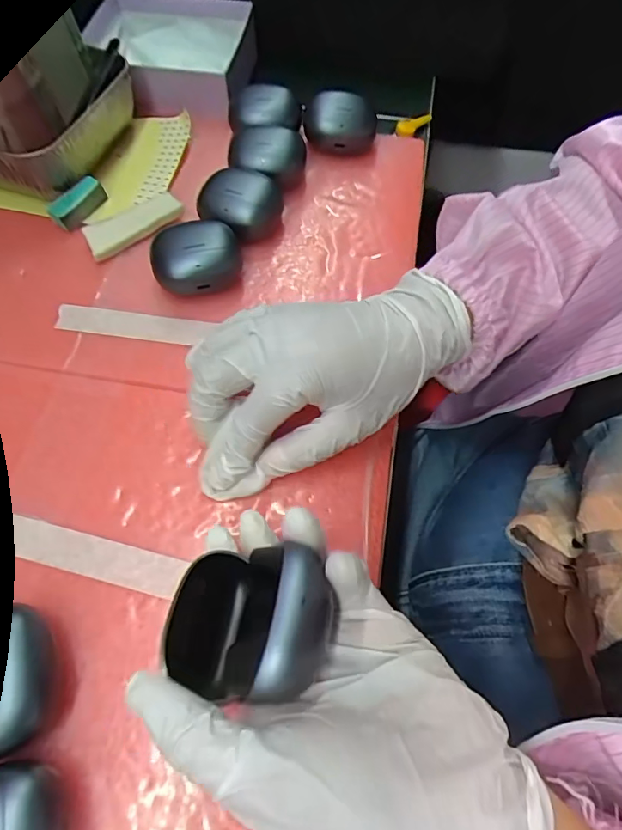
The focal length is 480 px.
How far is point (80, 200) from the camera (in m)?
0.327
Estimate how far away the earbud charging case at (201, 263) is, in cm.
31.2
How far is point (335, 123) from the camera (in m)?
0.360
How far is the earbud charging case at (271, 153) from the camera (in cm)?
35.8
